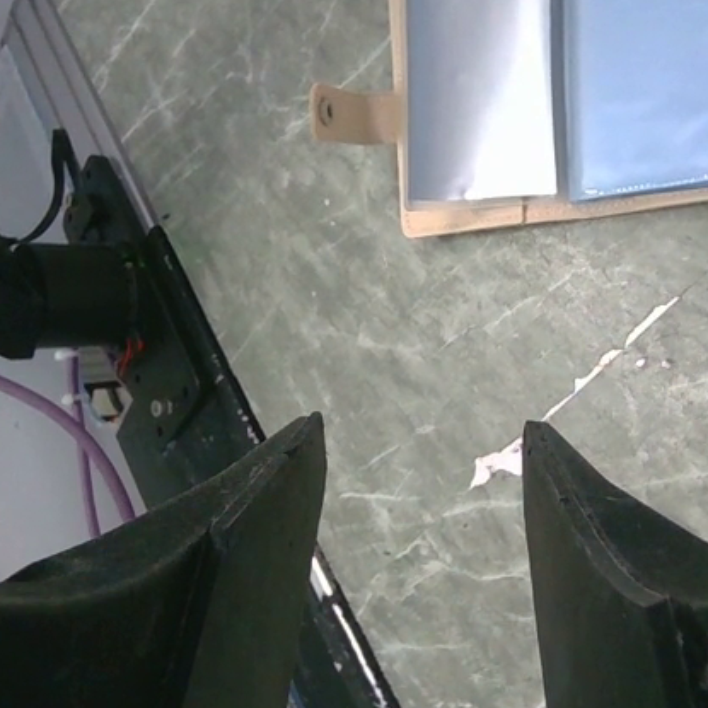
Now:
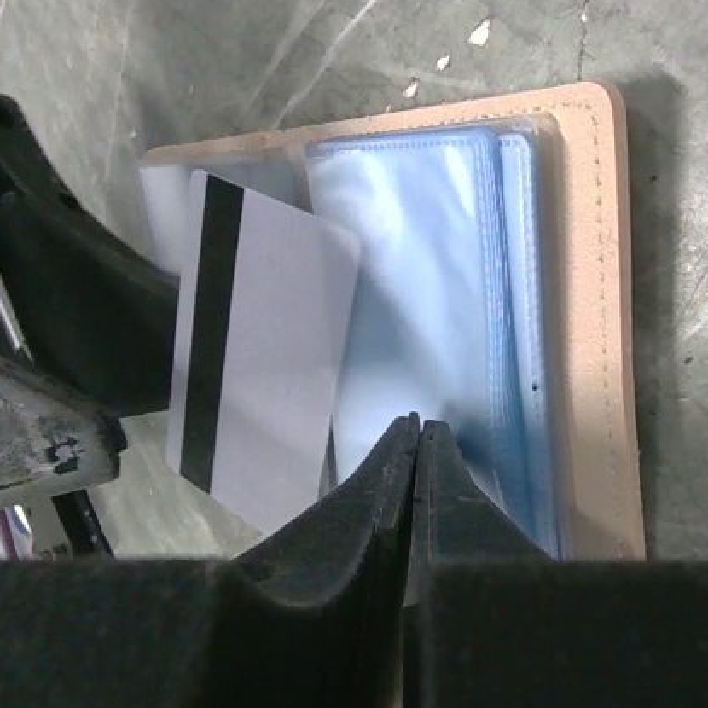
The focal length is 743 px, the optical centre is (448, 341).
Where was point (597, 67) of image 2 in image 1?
out of view
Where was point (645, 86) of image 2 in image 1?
out of view
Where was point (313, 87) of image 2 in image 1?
out of view
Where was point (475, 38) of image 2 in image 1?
out of view
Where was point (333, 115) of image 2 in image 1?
out of view
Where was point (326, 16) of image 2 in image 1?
out of view
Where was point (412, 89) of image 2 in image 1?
out of view
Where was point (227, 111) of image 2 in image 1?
out of view
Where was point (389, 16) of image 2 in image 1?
out of view
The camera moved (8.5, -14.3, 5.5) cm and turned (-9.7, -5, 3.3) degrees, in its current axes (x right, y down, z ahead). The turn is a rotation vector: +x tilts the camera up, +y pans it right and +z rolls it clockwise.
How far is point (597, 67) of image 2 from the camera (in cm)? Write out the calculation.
In image 1: out of view, so can't triangulate
Depth by eye ≈ 11.8 cm
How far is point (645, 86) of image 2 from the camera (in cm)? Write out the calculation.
In image 1: out of view, so can't triangulate
Depth by eye ≈ 11.3 cm
